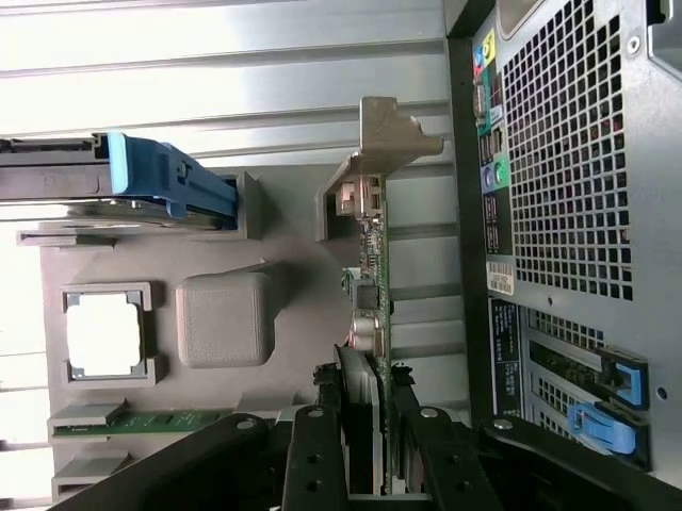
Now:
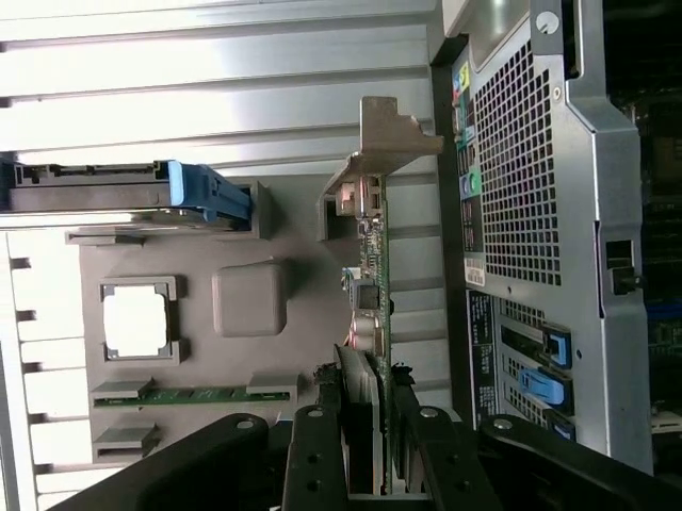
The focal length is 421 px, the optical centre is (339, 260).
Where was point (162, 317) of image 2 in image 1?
[135, 330]
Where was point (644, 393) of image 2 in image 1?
out of view
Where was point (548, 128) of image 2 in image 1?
[616, 94]
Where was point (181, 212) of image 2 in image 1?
[134, 204]
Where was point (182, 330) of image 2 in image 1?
[159, 344]
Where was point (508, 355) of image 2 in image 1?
[539, 374]
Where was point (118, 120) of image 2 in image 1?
[86, 103]
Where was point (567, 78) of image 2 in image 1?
[650, 22]
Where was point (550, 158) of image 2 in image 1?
[619, 133]
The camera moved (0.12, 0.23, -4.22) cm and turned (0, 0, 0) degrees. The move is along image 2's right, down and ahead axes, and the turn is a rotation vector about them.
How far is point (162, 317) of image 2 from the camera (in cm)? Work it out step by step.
Match in image 1: (135, 330)
Lens distortion: small
Corrected for the turn = (135, 330) rotated by (0, 0, 0) degrees = (135, 330)
Parallax in x = 135 − 162 = -27 px
Pixels from centre = 135 − 339 = -204 px
Depth = (focal length × move right − pixels from centre × move ahead) / parallax = (421 × 0.12 − (-204) × (-4.22)) / (-27) = (50.52 − 860.88) / (-27) = -810.36 / (-27) = 30.0 cm
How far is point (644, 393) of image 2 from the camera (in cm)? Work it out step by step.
Match in image 1: out of view, so can't triangulate
Estimated depth ≈ 15.2 cm
